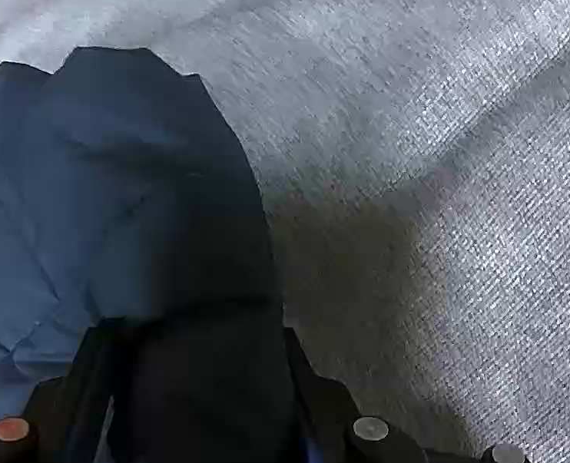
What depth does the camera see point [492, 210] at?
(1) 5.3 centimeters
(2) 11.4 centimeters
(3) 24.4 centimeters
(2) 11.4 centimeters
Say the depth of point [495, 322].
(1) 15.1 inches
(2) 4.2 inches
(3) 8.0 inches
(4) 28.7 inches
(2) 4.2 inches
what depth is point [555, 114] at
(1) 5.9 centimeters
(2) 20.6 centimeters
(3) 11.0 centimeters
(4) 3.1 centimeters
(3) 11.0 centimeters
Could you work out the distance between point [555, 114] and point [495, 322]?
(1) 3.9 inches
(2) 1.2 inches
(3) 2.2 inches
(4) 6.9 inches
(3) 2.2 inches
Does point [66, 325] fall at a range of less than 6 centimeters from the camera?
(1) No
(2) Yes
(1) No
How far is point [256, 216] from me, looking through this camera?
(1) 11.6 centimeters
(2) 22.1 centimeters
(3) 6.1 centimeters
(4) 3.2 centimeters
(1) 11.6 centimeters
